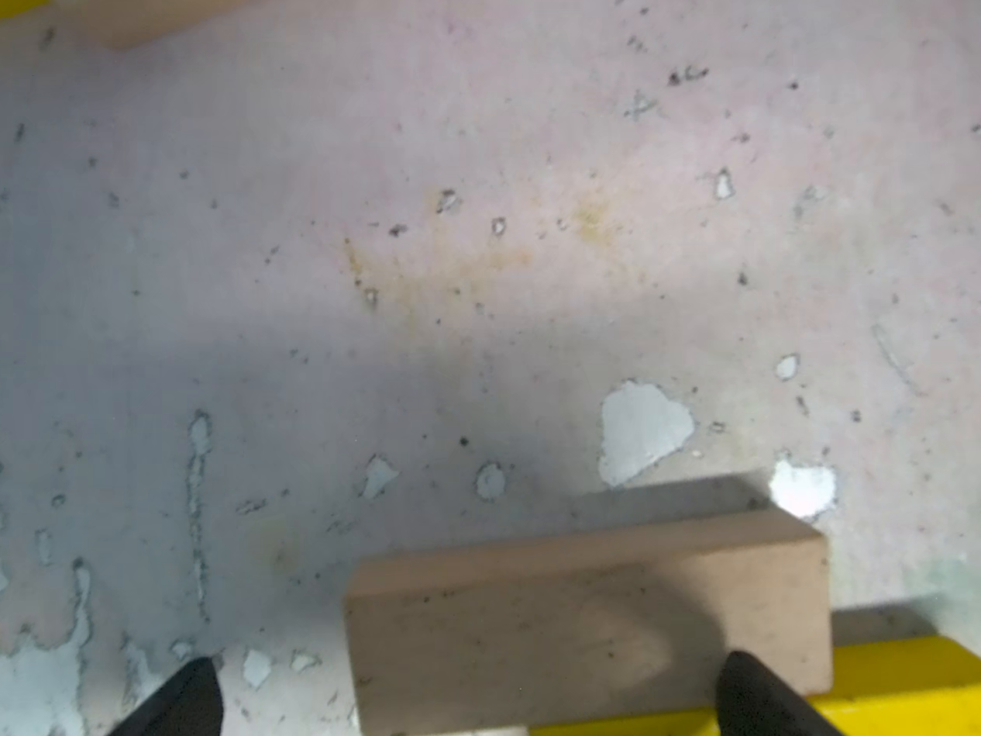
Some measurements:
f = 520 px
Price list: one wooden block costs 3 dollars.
State the lateral offset of the yellow block at (908, 699) with respect to the gripper tips.

Right by 8.3 centimeters

Depth estimate for the yellow block at (908, 699), please.

Roughly 9.7 centimeters

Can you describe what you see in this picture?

A tan block and a yellow block sit next to each other on a worn, pale surface with chipped patches, with two dark gripper tips at the bottom edge and parts of other tan and yellow objects at the top left.

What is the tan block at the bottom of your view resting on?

A worn, pale, chipped surface

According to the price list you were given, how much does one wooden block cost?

3 dollars

depth from camera for the tan block at (579, 618)

Roughly 9.7 centimeters

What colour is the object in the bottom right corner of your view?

Yellow

